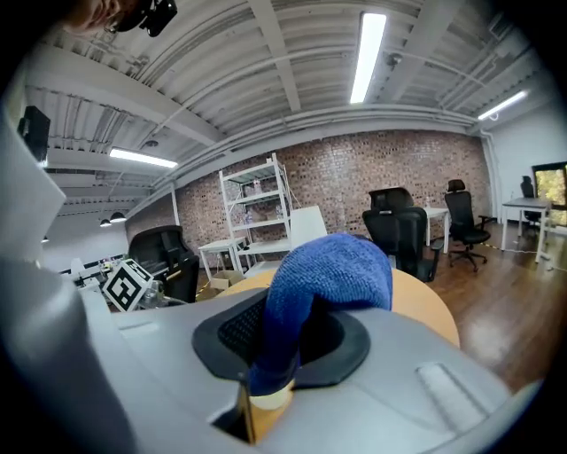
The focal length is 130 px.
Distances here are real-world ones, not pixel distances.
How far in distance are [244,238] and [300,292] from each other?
270.2cm

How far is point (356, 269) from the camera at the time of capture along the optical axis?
0.075 m

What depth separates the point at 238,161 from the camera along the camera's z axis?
2.563 m

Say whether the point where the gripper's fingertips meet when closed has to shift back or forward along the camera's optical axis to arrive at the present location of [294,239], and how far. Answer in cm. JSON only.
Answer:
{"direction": "forward", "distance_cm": 38.3}

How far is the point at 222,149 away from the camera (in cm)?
221.6

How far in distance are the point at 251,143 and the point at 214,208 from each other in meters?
1.627

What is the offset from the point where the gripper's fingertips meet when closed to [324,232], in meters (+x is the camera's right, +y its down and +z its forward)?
(0.155, -0.017, 0.366)

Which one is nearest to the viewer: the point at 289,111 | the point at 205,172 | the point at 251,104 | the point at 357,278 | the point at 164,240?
the point at 357,278

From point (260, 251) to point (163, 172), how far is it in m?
3.234

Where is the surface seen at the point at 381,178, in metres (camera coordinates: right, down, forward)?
(1.740, -0.790, 2.021)

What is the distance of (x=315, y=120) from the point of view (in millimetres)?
1798

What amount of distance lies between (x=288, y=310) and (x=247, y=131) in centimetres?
248.3

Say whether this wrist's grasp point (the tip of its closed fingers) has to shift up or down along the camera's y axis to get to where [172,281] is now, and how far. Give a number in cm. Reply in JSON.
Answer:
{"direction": "down", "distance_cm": 22.7}

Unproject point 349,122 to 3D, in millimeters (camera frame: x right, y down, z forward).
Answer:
(1179, -1802, 1938)

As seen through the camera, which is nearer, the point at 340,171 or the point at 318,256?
the point at 318,256

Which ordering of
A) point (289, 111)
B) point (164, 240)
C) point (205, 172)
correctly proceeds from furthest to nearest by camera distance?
1. point (205, 172)
2. point (289, 111)
3. point (164, 240)

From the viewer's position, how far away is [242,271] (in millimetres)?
2236

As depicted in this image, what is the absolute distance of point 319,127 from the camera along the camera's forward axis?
209.1cm

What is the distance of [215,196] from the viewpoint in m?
2.794

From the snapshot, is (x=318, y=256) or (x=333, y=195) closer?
(x=318, y=256)

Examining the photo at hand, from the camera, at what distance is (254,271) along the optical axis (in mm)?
2228

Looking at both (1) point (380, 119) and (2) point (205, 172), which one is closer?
(1) point (380, 119)

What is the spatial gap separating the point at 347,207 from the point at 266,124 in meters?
1.938

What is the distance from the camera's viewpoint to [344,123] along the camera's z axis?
197.0 centimetres

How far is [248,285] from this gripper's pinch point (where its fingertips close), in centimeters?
71.8

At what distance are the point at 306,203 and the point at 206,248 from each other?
209.4cm

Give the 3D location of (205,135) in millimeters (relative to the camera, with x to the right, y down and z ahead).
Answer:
(-1295, -1440, 1780)
